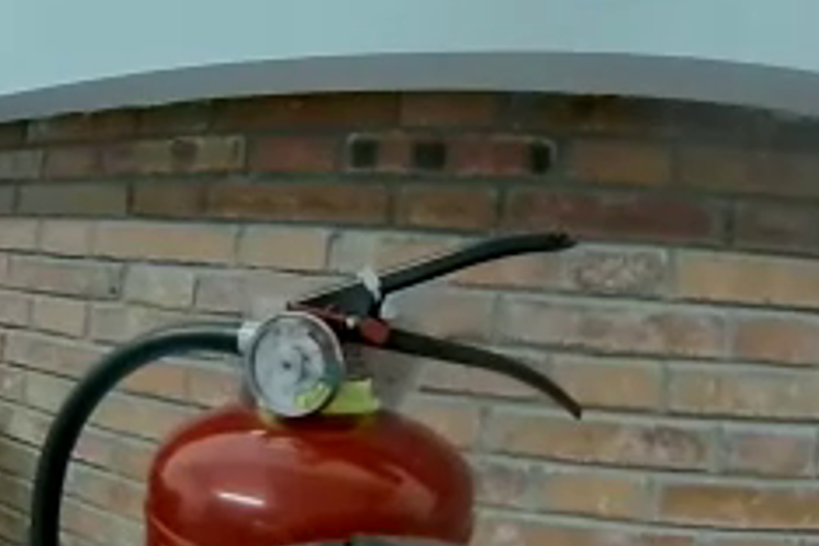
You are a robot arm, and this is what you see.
The real-world width of the round pressure gauge at 292,355 is close to 3 centimeters.
The direct distance between the round pressure gauge at 292,355 and the fire extinguisher at 306,460 works out to 4 centimeters.
The fire extinguisher at 306,460 lies at roughly 17 centimeters from the camera.
